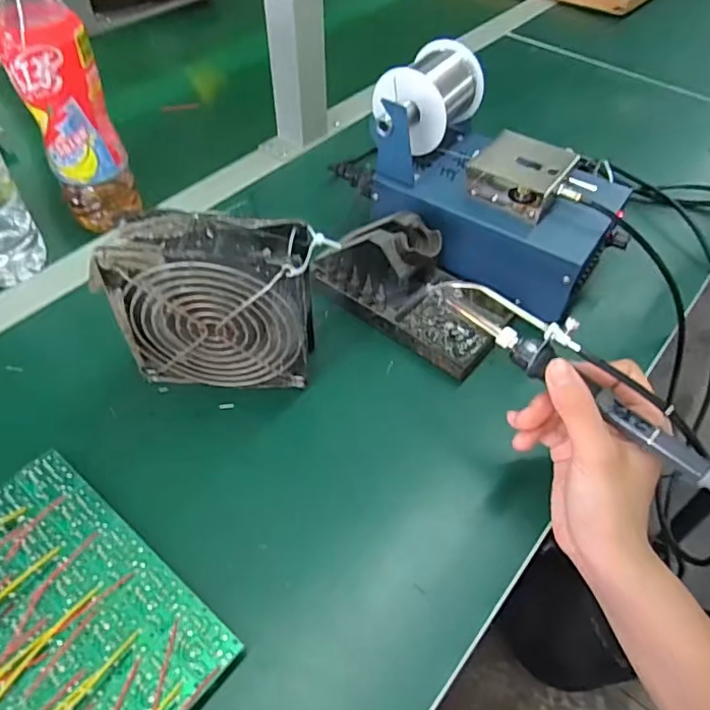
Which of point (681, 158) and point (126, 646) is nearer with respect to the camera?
point (126, 646)

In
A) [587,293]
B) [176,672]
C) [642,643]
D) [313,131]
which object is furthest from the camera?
[313,131]

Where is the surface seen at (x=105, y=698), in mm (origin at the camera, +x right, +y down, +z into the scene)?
(-121, 166, 274)

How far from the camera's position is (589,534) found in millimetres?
312

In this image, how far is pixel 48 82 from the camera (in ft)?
1.365

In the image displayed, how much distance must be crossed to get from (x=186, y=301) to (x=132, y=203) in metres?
0.234

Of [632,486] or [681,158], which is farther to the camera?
[681,158]

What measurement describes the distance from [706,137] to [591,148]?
127 millimetres

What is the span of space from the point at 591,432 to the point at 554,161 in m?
0.227

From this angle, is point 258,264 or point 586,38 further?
point 586,38

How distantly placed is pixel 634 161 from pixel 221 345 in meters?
0.567

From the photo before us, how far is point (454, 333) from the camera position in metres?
0.437

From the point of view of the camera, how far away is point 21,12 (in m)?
0.399

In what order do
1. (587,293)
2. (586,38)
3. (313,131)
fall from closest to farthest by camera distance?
1. (587,293)
2. (313,131)
3. (586,38)

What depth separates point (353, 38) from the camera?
0.779 meters

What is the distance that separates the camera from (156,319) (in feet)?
1.165

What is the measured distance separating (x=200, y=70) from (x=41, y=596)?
882 mm

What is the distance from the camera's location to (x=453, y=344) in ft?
1.415

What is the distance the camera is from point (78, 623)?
11.66 inches

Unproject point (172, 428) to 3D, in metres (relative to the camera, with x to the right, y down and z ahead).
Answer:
(-0.125, 0.051, 0.389)

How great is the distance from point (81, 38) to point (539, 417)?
42.0 cm

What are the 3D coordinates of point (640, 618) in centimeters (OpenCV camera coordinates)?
(15.7, 14.5, 31.2)

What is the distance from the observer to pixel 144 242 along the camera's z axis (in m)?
0.323
